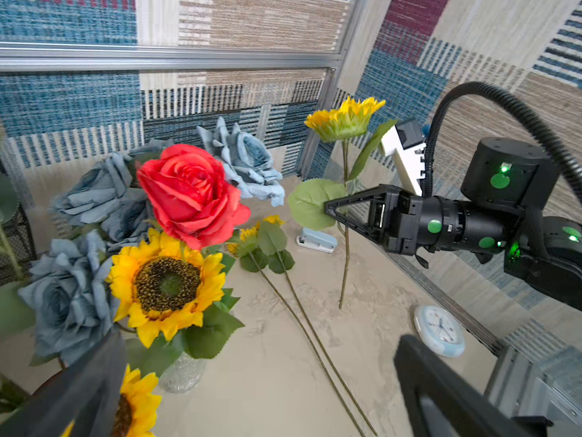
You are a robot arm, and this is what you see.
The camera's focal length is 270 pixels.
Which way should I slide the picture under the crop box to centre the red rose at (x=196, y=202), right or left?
right

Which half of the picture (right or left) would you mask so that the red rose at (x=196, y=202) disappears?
left

